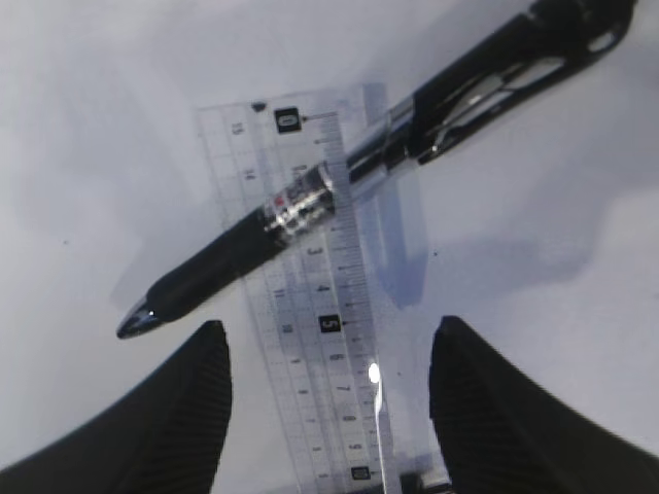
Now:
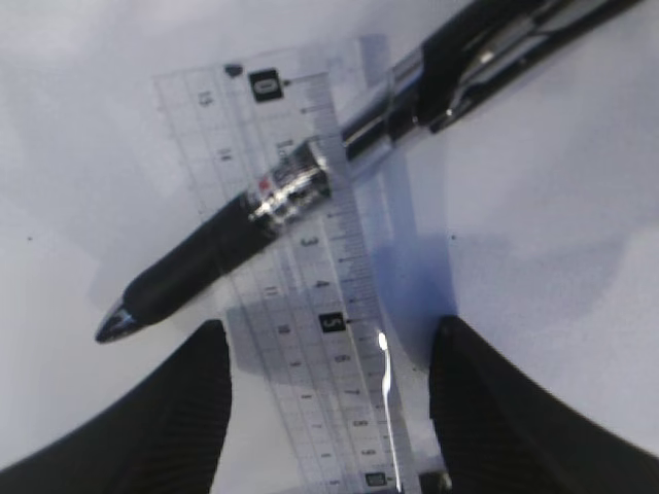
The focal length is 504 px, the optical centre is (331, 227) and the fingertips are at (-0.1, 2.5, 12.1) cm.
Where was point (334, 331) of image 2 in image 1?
[331, 332]
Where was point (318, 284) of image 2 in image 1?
[320, 289]
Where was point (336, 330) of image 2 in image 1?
[332, 331]
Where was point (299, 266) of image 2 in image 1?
[304, 272]
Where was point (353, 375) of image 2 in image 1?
[345, 372]
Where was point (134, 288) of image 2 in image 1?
[157, 288]
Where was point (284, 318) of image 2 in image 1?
[288, 318]
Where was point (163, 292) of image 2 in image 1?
[184, 291]
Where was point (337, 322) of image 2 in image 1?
[334, 323]
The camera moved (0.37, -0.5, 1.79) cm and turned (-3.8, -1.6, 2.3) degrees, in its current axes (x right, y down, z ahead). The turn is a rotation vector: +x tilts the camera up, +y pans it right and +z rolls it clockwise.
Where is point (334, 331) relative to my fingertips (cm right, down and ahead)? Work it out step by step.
Match in image 1: (331, 332)
Lens distortion: small
Without the rotation = (331, 332) rotated by (3.8, 1.6, -2.3) degrees = (349, 297)
Parallax in y = 297 - 331 = -34 px
Pixels from centre = 297 - 227 = 70 px
Depth = (focal length × move down - pixels from centre × move ahead) / parallax = (504 × (-0.5) - 70 × 1.79) / (-34) = (-252 - 125.3) / (-34) = -377.3 / (-34) = 11.1 cm
Right of the camera = (x - centre x) × depth / focal length = (334 - 331) × 11.1 / 504 = 0.1 cm
Down from the camera = (y - centre y) × depth / focal length = (331 - 227) × 11.1 / 504 = 2.3 cm
From the fingertips = (right, down, depth) - fingertips = (0.1, 2.3, 11.1) - (-0.1, 2.5, 12.1) = (0.2, -0.2, -1.0) cm
Between the fingers? yes
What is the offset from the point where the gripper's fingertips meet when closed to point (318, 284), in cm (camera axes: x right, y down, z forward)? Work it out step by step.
Match in image 1: (320, 289)
Lens distortion: small
Without the rotation = (320, 289) rotated by (3.8, 1.6, -2.3) degrees = (336, 255)
Parallax in y = 255 - 284 = -29 px
Pixels from centre = 255 - 227 = 28 px
Depth = (focal length × move down - pixels from centre × move ahead) / parallax = (504 × (-0.5) - 28 × 1.79) / (-29) = (-252 - 50.12) / (-29) = -302.12 / (-29) = 10.4 cm
Right of the camera = (x - centre x) × depth / focal length = (318 - 331) × 10.4 / 504 = -0.3 cm
Down from the camera = (y - centre y) × depth / focal length = (284 - 227) × 10.4 / 504 = 1.2 cm
From the fingertips = (right, down, depth) - fingertips = (-0.3, 1.2, 10.4) - (-0.1, 2.5, 12.1) = (-0.2, -1.3, -1.7) cm
Between the fingers? no
